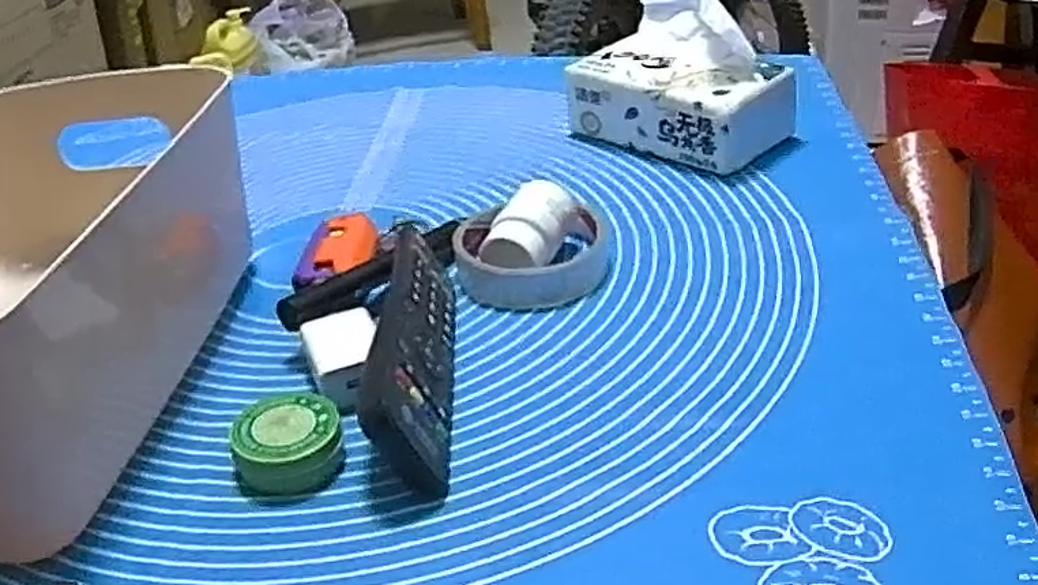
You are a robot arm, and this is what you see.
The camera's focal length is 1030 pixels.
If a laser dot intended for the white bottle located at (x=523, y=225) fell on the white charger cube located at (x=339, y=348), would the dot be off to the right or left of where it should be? left
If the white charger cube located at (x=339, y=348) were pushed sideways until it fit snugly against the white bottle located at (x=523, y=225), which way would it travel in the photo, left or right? right
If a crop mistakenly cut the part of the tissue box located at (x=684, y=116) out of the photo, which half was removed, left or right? right
